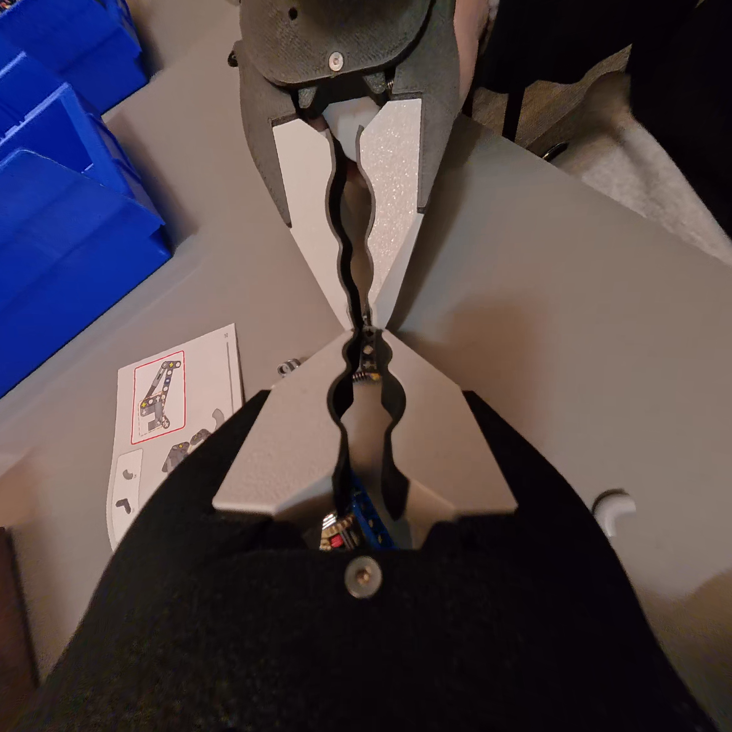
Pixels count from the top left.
| true distance pixel (277, 225) to pixel (61, 512) | 256 mm |
| depth reading for pixel (674, 367) | 148 mm |
| d(pixel (464, 199), pixel (554, 484)) | 193 mm |
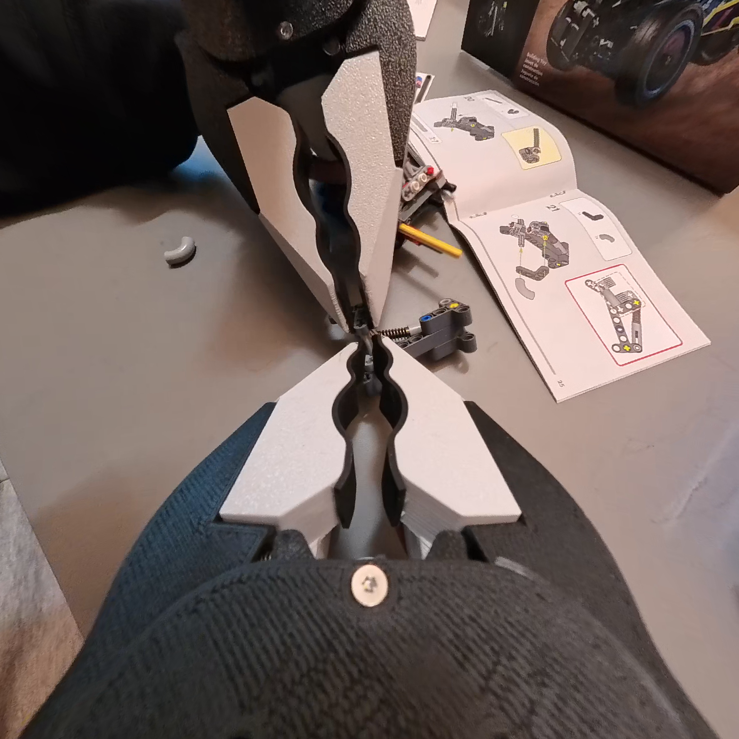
| true distance pixel (124, 91) to pixel (258, 83) | 126 mm |
| depth reading for pixel (481, 174) | 215 mm |
| d(pixel (489, 255), pixel (352, 95)) | 117 mm |
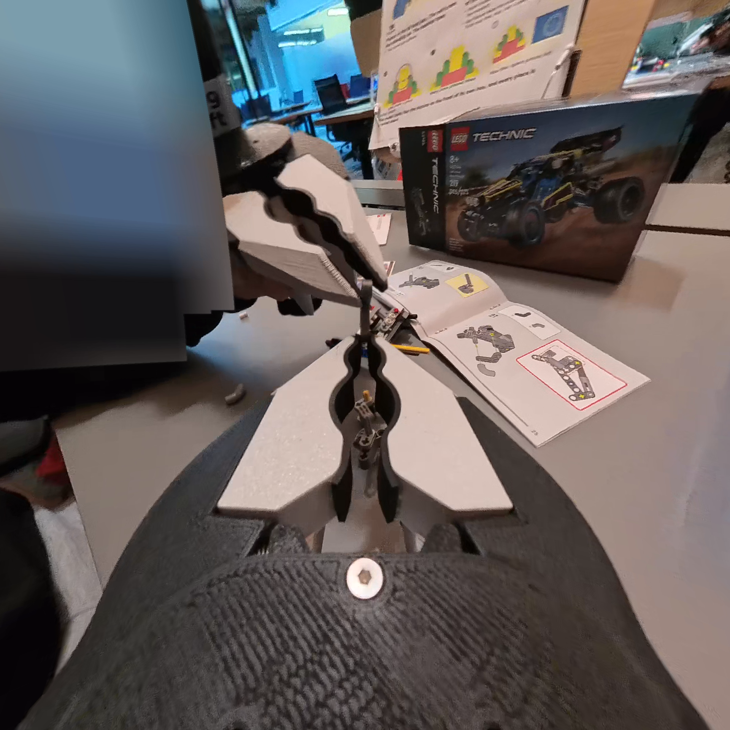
| true distance pixel (320, 129) to pixel (195, 418) | 5666 mm |
| depth reading for pixel (363, 374) | 270 mm |
| d(pixel (708, 137), pixel (363, 374)) | 1939 mm |
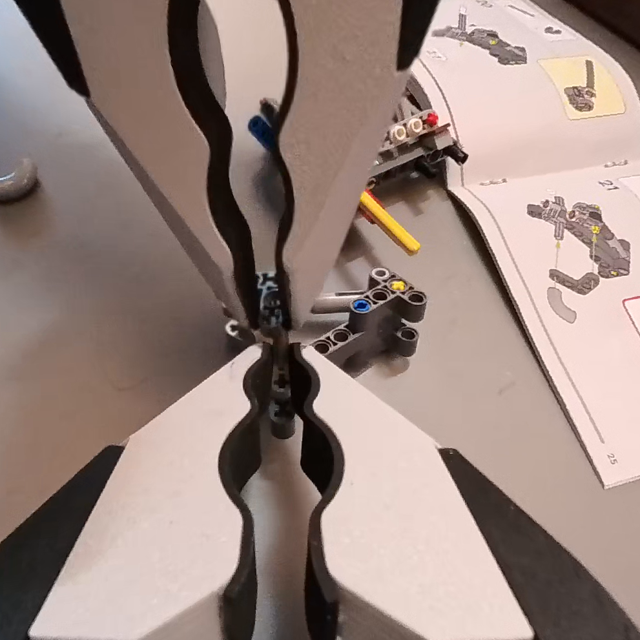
| true distance pixel (526, 555) to pixel (274, 294) | 93 mm |
| depth reading for pixel (436, 239) | 224 mm |
| d(pixel (96, 620), pixel (436, 239)) | 194 mm |
